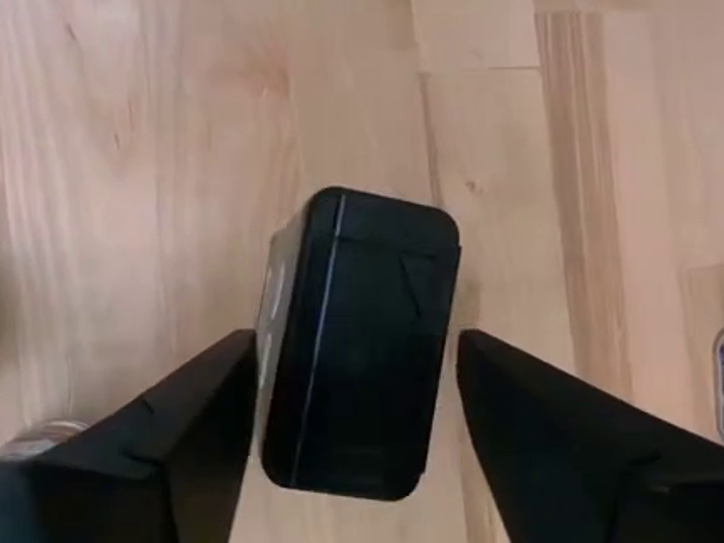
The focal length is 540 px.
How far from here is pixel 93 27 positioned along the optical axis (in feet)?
0.548

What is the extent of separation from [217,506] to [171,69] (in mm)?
146

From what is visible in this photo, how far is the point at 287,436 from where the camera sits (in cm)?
9.8

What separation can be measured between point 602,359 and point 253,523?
13.6 centimetres

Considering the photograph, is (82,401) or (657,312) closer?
(82,401)

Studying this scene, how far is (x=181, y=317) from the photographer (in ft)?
0.560

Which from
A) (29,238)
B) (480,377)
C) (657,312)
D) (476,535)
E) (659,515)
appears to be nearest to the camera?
(659,515)

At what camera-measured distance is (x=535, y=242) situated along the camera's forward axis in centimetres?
20.2

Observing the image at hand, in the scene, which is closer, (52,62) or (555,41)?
(52,62)

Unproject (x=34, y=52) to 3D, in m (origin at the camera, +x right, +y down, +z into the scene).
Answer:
(-0.105, -0.070, 0.162)

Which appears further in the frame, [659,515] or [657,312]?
[657,312]

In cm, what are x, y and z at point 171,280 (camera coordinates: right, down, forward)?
(-6.2, 0.3, 17.0)

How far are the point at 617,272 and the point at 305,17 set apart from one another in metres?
0.145

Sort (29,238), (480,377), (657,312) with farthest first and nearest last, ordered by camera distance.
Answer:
(657,312) > (29,238) > (480,377)

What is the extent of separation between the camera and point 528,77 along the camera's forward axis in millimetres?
204

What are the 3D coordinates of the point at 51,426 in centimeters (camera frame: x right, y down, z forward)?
(-9.6, 4.8, 15.8)

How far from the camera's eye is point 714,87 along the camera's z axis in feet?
0.731

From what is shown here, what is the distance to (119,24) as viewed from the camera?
16.9 cm

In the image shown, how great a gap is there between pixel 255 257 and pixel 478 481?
0.358ft

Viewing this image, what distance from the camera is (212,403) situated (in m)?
0.070

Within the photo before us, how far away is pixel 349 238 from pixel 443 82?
11.6 cm

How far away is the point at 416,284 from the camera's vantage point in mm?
105

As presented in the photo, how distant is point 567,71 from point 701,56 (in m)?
0.058
